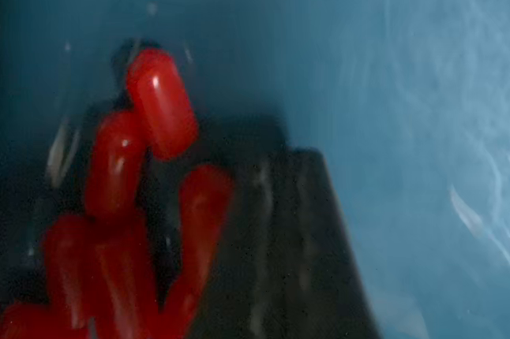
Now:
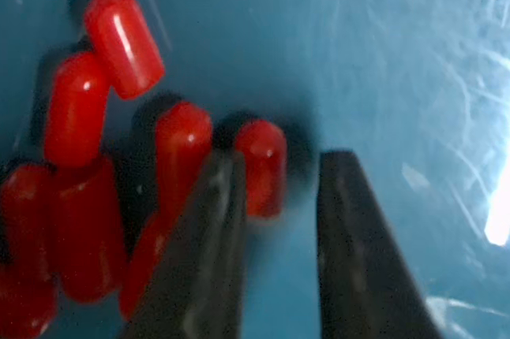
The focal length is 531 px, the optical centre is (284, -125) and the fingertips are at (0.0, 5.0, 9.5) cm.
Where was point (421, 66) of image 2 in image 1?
[450, 142]
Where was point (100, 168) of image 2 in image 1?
[134, 226]
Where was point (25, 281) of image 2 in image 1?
[63, 327]
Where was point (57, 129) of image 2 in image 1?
[96, 184]
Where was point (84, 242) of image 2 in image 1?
[117, 294]
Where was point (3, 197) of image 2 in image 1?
[46, 244]
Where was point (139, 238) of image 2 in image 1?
[169, 294]
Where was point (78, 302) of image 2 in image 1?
out of view
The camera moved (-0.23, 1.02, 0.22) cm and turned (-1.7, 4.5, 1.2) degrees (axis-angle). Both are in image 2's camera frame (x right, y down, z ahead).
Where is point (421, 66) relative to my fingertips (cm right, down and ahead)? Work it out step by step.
In image 1: (450, 142)
Lens distortion: small
Without the rotation = (450, 142) rotated by (1.7, -4.5, -1.2) degrees = (408, 114)
Shift in y = 114 − 66 = 48 px
Pixels from centre = 114 − (-125) = 239 px
Depth = (focal length × move down − pixels from centre × move ahead) ÷ shift = (531 × 1.02 − 239 × 0.22) ÷ 48 = (541.62 − 52.58) ÷ 48 = 489.04 ÷ 48 = 10.2 cm
Right of the camera ≈ 2.6 cm
Down from the camera ≈ 3.5 cm
Offset = (right, down, depth) − fingertips = (2.6, 3.5, 10.2) − (0.0, 5.0, 9.5) = (2.6, -1.5, 0.7) cm
Between the fingers? maybe
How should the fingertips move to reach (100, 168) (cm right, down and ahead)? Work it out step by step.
In image 1: (134, 226)
Lens distortion: small
Without the rotation = (134, 226) rotated by (1.7, -4.5, -1.2) degrees = (99, 216)
Shift in y = 216 − 168 = 48 px
Pixels from centre = 216 − (-125) = 341 px
Depth = (focal length × move down − pixels from centre × move ahead) ÷ shift = (531 × 1.02 − 341 × 0.22) ÷ 48 = (541.62 − 75.02) ÷ 48 = 466.6 ÷ 48 = 9.7 cm
Right of the camera ≈ -3.4 cm
Down from the camera ≈ 5.1 cm
Offset = (right, down, depth) − fingertips = (-3.4, 5.1, 9.7) − (0.0, 5.0, 9.5) = (-3.4, 0.1, 0.2) cm
Between the fingers? maybe
